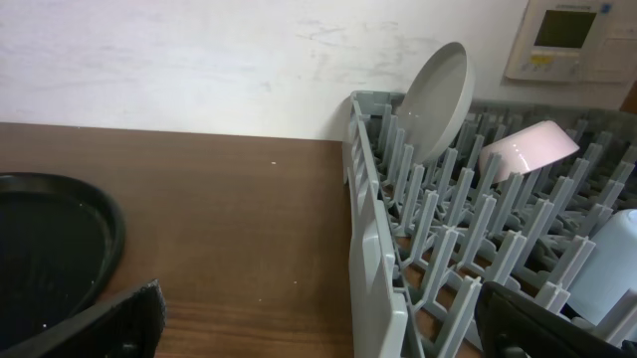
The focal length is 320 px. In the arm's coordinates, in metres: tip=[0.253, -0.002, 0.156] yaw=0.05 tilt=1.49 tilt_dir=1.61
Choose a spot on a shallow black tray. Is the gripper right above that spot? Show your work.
Shallow black tray: at (61, 217)
Where the gripper would land: below the image
Offset right in the image ≈ -0.291 m
Offset up in the image ≈ 0.238 m
Image right, in the arm's axes = (cos(yaw), sin(yaw)) = (cos(0.05), sin(0.05)) = (0.999, 0.050)
Image up, in the arm's axes = (-sin(yaw), cos(yaw)) = (-0.050, 0.999)
Move = offset right * image right + offset up * image up = -0.291 * (0.999, 0.050) + 0.238 * (-0.050, 0.999) = (-0.303, 0.223) m
Goal = tip + move = (0.253, -0.002) + (-0.303, 0.223) = (-0.050, 0.221) m
Distance to move = sqrt((-0.303)^2 + 0.223^2) = 0.376 m
Lined up (within 0.02 m)? 0.376 >= 0.02, so no
